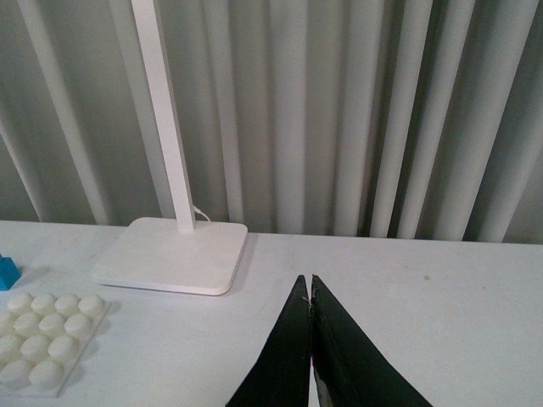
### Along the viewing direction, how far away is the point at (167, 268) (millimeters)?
470 mm

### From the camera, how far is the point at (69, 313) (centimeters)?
38.9 cm

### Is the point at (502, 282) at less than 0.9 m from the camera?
Yes

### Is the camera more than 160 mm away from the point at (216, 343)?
Yes

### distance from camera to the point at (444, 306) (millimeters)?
427 mm

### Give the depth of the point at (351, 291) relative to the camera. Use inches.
17.8 in

